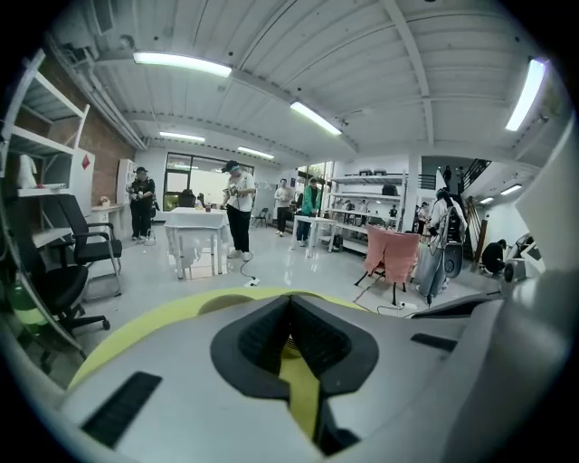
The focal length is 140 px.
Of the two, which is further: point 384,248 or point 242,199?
point 242,199

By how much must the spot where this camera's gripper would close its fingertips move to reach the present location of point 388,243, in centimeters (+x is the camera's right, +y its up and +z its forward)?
(109.7, -12.2, 120.2)

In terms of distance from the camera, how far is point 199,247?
243.7 centimetres

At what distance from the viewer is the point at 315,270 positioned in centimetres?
214.3

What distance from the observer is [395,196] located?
243.7 cm

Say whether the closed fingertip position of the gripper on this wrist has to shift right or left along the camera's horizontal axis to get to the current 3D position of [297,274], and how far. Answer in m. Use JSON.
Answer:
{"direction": "right", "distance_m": 0.120}

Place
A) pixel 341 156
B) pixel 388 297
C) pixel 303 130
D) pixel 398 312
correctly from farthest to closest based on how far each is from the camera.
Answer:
1. pixel 341 156
2. pixel 303 130
3. pixel 388 297
4. pixel 398 312

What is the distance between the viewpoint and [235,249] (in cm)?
230.0

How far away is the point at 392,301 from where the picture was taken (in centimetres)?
137.2

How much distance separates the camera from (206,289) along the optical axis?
130.5 centimetres

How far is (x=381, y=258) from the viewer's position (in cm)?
141.4

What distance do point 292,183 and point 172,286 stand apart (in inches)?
230.67

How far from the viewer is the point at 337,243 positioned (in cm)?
329.2

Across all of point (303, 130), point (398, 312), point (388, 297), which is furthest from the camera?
point (303, 130)

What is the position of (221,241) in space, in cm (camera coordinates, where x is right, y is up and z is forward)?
(-81.6, -17.1, 155.9)

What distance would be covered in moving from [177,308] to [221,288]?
136.4cm

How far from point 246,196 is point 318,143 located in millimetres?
3117

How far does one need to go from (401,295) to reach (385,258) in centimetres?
76.1

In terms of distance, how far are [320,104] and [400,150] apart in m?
2.36

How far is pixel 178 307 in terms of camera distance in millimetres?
218

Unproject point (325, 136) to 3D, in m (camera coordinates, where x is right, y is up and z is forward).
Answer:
(0.991, 2.485, 3.230)

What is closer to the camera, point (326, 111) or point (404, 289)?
point (404, 289)

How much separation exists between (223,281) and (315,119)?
2.96 m

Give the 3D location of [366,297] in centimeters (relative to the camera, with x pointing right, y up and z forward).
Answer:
(98.5, -88.5, 147.6)

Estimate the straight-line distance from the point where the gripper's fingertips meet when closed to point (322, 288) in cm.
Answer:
175.1

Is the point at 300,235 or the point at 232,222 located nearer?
the point at 232,222

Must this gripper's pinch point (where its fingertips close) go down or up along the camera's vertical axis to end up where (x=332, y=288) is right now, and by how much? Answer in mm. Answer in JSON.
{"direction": "down", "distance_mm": 747}
